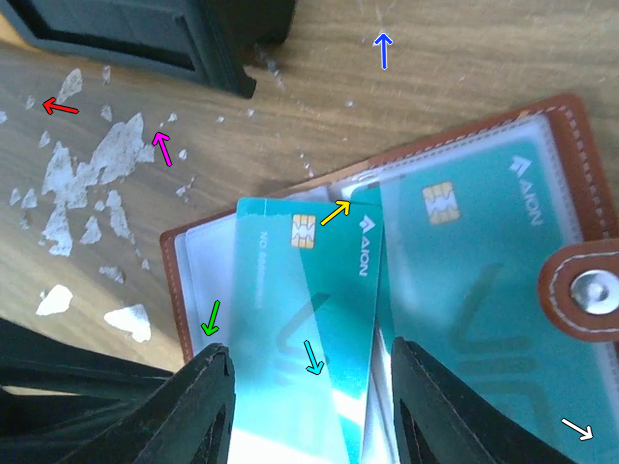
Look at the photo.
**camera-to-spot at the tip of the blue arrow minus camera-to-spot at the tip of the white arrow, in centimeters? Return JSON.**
{"value_cm": 2.9}

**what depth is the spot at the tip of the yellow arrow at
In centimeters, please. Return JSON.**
{"value_cm": 12.1}

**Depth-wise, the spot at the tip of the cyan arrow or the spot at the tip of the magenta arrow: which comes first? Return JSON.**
{"value": "spot at the tip of the cyan arrow"}

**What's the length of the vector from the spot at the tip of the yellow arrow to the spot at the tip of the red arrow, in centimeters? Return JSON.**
{"value_cm": 19.9}

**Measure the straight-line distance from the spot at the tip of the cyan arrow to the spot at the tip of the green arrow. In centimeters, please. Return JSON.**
{"value_cm": 5.0}

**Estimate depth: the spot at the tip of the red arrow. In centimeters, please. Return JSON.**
{"value_cm": 21.5}

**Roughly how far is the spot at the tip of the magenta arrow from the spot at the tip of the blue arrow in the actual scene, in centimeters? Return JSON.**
{"value_cm": 10.8}

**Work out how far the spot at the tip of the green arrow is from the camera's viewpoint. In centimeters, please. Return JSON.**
{"value_cm": 15.0}

